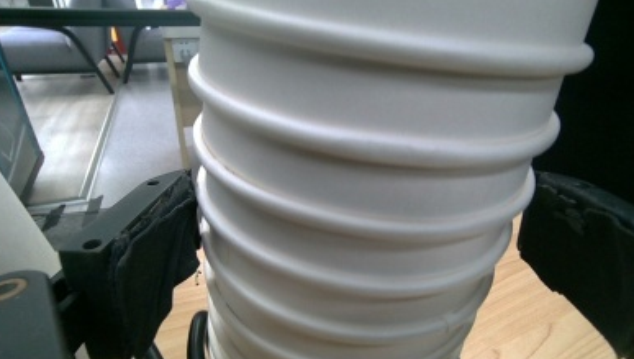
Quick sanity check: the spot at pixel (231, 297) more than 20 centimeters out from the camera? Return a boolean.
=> False
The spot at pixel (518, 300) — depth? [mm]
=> It's roughly 321 millimeters from the lens.
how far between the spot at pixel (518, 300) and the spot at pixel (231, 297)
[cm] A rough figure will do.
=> Close to 33 centimeters.
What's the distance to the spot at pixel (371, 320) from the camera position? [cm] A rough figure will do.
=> The camera is 6 centimeters from the spot at pixel (371, 320).
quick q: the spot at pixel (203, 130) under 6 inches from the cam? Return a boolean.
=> True
